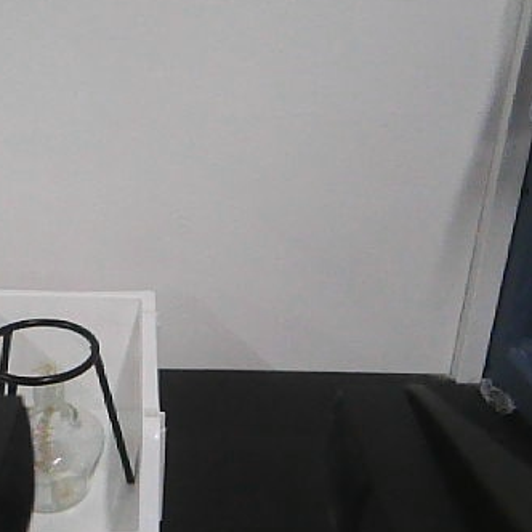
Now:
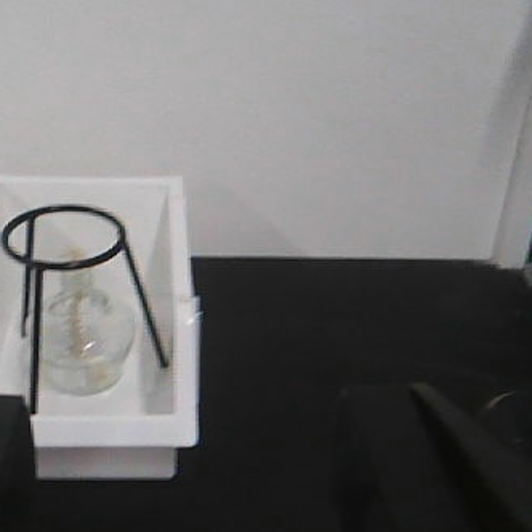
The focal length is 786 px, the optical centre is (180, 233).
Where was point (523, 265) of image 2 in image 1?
[478, 380]
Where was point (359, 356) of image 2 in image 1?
[324, 471]
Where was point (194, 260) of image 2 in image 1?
[163, 374]
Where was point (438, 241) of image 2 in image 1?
[400, 355]
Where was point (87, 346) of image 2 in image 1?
[55, 462]
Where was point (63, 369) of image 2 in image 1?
hidden
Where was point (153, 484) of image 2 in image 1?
out of view
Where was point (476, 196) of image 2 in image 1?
[434, 312]
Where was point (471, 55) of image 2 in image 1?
[423, 181]
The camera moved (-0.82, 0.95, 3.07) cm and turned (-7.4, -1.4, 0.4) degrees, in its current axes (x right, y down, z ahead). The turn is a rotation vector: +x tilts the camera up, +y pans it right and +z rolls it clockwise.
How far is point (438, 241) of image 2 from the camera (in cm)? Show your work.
Same point in image 1: (400, 355)
Lens distortion: small
With the camera's turn undone = (400, 355) rotated by (7.4, 1.4, -0.4) degrees = (419, 251)
Shift in x = 419 − 438 = -19 px
Pixels from centre = 419 − 180 = 239 px
Depth = (focal length × move right − pixels from centre × move ahead) ÷ shift = (786 × (-0.82) − 239 × 3.07) ÷ (-19) = (-644.52 − 733.73) ÷ (-19) = -1378.25 ÷ (-19) = 72.5 cm
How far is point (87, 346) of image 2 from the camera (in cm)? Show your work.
Same point in image 1: (55, 462)
Lens distortion: small
With the camera's turn undone = (55, 462) rotated by (7.4, 1.4, -0.4) degrees = (79, 355)
Shift in y = 355 − 346 = 9 px, too small to triangulate
Estimated depth ≈ 54.5 cm
